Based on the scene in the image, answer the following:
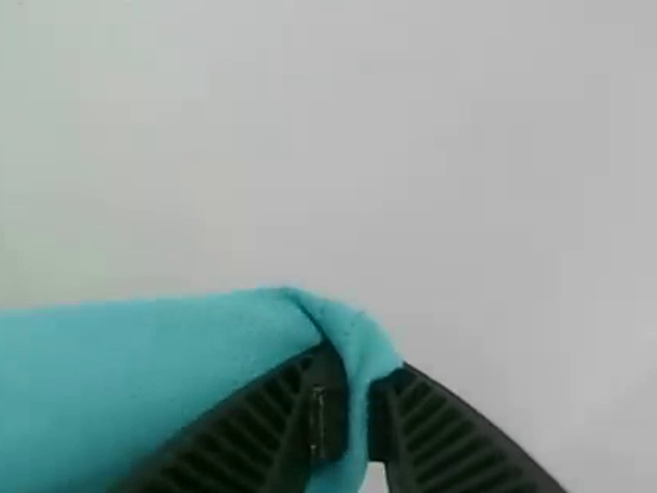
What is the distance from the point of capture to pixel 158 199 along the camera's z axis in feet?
1.59

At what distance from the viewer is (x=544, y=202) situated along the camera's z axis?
51.7cm

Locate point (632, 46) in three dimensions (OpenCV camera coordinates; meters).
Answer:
(0.209, -0.138, 0.469)

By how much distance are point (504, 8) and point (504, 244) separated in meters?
0.17

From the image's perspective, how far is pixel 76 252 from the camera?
49.8cm

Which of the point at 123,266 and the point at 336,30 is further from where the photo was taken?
the point at 123,266

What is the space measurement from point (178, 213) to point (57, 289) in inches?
3.96

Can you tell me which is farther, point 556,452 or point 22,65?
point 556,452

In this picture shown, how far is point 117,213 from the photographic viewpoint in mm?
487

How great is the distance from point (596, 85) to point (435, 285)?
0.616ft

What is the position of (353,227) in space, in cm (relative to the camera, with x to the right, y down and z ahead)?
(1.8, -1.4, 50.8)

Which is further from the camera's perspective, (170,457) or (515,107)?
(515,107)

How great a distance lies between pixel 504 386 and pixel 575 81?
26.5 centimetres

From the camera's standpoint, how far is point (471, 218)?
1.694 ft

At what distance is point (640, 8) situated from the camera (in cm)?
45.9

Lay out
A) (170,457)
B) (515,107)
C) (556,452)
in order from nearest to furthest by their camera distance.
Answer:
(170,457) < (515,107) < (556,452)

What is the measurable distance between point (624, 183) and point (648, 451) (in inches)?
9.28

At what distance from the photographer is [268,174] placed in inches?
19.01

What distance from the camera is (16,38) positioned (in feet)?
1.43

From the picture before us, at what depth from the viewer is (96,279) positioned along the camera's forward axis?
1.670ft

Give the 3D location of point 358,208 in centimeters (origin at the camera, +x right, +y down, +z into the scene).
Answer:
(2.1, -2.7, 50.2)

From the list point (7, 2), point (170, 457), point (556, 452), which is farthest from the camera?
point (556, 452)

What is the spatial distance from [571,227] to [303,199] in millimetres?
207
